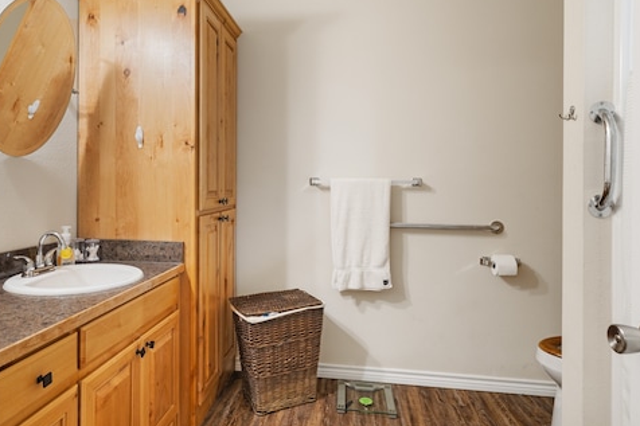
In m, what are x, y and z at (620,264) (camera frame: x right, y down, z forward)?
(0.76, 0.13, 1.14)

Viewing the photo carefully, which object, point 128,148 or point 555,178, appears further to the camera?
point 555,178

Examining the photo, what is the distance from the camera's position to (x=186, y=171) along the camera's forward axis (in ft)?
5.99

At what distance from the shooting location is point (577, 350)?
1245 millimetres

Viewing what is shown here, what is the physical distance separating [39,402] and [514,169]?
7.98 ft

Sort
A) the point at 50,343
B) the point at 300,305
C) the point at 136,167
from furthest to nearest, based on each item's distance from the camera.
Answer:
the point at 300,305 → the point at 136,167 → the point at 50,343

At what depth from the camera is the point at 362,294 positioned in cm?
254

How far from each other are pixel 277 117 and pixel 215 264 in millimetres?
970

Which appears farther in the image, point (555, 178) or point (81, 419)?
point (555, 178)

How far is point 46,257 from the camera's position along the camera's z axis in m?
1.61

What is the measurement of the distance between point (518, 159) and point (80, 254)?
235 centimetres

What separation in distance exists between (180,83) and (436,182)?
152 cm

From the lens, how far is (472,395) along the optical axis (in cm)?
246

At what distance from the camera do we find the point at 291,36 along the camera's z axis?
8.17 ft

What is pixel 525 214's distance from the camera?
8.12 ft

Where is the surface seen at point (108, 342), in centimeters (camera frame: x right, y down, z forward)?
(-68, 42, 129)

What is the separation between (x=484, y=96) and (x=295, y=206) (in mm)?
1260

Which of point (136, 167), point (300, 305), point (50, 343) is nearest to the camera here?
point (50, 343)

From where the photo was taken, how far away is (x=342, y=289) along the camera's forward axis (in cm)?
243

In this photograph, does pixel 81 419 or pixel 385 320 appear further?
pixel 385 320

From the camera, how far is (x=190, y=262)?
186 centimetres

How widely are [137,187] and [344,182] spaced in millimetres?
1127

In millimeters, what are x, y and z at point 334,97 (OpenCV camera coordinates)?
(77, -696, 2494)
